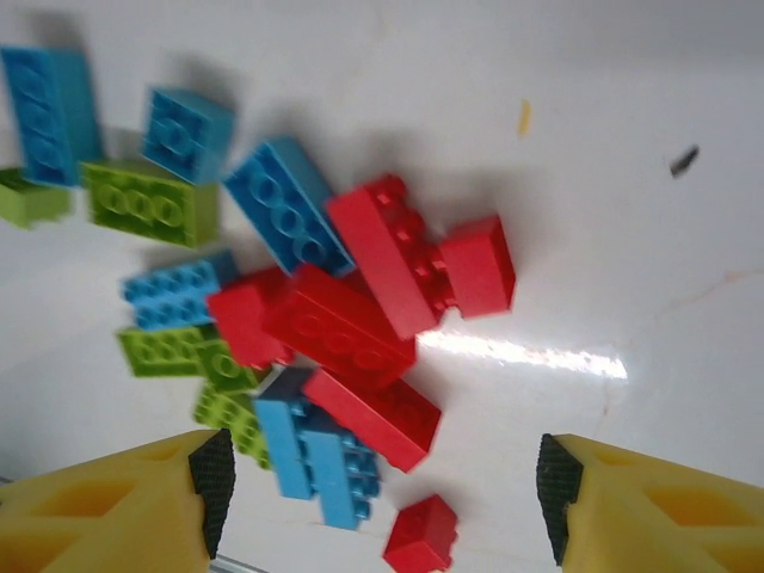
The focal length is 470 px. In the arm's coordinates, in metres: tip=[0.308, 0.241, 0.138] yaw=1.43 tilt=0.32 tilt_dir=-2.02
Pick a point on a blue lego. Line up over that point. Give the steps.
Blue lego: at (49, 80)
Where the gripper would land: (461, 289)
Gap right in the picture ≈ -0.199 m
Gap up in the picture ≈ 0.077 m
Picture right, in the arm's axes = (cos(yaw), sin(yaw)) = (cos(1.43), sin(1.43)) = (0.140, 0.990)
Picture up, in the arm's axes = (-sin(yaw), cos(yaw)) = (-0.990, 0.140)
Move = gap right × picture right + gap up × picture up = -0.199 × (0.140, 0.990) + 0.077 × (-0.990, 0.140) = (-0.104, -0.186) m
Goal = tip + move = (0.308, 0.241) + (-0.104, -0.186) = (0.204, 0.055) m
Length of the move = √((-0.104)² + (-0.186)²) = 0.213 m
Lined up to begin with (within 0.02 m)? 0.213 ≥ 0.02, so no
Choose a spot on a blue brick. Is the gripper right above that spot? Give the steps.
Blue brick: at (189, 130)
Where the gripper would land: (461, 289)
Gap right in the picture ≈ -0.124 m
Gap up in the picture ≈ 0.055 m
Picture right, in the arm's axes = (cos(yaw), sin(yaw)) = (cos(1.43), sin(1.43)) = (0.140, 0.990)
Picture up, in the arm's axes = (-sin(yaw), cos(yaw)) = (-0.990, 0.140)
Move = gap right × picture right + gap up × picture up = -0.124 × (0.140, 0.990) + 0.055 × (-0.990, 0.140) = (-0.072, -0.115) m
Goal = tip + move = (0.308, 0.241) + (-0.072, -0.115) = (0.236, 0.126) m
Length of the move = √((-0.072)² + (-0.115)²) = 0.136 m
Lined up (within 0.02 m)? 0.136 ≥ 0.02, so no
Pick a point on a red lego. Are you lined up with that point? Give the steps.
Red lego: at (394, 420)
Where the gripper would land: (461, 289)
Gap right in the picture ≈ -0.027 m
Gap up in the picture ≈ -0.071 m
Picture right, in the arm's axes = (cos(yaw), sin(yaw)) = (cos(1.43), sin(1.43)) = (0.140, 0.990)
Picture up, in the arm's axes = (-sin(yaw), cos(yaw)) = (-0.990, 0.140)
Move = gap right × picture right + gap up × picture up = -0.027 × (0.140, 0.990) + (-0.071) × (-0.990, 0.140) = (0.067, -0.037) m
Goal = tip + move = (0.308, 0.241) + (0.067, -0.037) = (0.375, 0.204) m
Length of the move = √(0.067² + (-0.037)²) = 0.077 m
Lined up (within 0.02 m)? 0.077 ≥ 0.02, so no
